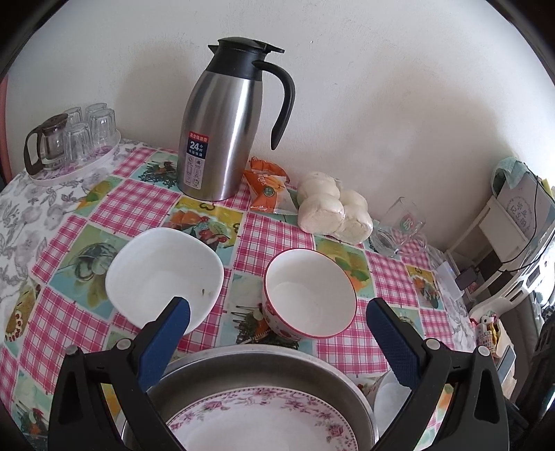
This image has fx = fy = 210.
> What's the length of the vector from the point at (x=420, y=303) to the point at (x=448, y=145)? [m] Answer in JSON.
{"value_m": 0.408}
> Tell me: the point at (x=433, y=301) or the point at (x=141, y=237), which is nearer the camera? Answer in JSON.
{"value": "point at (x=141, y=237)"}
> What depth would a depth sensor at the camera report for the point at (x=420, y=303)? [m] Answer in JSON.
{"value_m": 0.357}
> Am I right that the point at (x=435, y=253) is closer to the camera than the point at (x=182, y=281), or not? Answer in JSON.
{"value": false}
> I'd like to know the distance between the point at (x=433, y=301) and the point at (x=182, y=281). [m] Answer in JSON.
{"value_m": 0.503}
